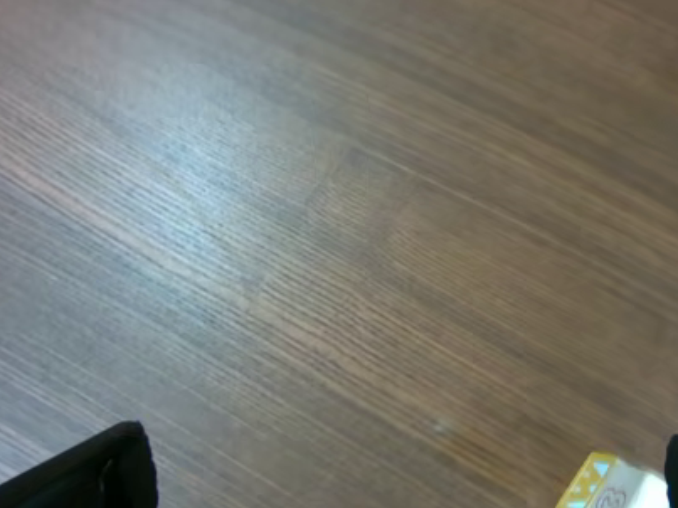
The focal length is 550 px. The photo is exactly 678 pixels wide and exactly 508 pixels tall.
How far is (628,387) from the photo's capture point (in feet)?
0.736

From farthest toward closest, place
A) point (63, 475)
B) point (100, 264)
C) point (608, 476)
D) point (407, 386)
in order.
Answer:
1. point (100, 264)
2. point (407, 386)
3. point (608, 476)
4. point (63, 475)

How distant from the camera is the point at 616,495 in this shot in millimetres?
172

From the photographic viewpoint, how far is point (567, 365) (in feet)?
0.755

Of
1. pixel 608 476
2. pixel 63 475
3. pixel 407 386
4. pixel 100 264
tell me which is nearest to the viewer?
pixel 63 475

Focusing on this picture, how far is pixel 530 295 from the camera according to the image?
241mm

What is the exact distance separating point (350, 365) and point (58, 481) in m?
0.171

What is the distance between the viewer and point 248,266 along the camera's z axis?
0.261 meters

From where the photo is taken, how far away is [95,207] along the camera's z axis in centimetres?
27.7

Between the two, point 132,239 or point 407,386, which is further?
point 132,239

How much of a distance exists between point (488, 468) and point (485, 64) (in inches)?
7.76

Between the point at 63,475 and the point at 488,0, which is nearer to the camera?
the point at 63,475

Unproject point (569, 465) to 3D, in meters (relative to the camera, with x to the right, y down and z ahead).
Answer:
(0.098, 0.090, 0.219)

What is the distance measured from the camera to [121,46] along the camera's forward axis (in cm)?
30.2

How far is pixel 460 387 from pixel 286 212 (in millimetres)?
114

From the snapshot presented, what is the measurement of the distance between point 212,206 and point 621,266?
0.195 meters

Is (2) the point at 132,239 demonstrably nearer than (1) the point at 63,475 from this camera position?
No

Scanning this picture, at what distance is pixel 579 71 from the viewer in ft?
0.884

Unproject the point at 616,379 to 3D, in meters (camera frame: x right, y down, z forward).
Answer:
(0.123, 0.056, 0.226)

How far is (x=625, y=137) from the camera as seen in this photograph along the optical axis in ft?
0.842

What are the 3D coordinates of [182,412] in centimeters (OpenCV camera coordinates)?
(-6.6, 6.8, 24.6)

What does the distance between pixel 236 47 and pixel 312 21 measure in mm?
42

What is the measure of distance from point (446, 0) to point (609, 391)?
0.709 feet
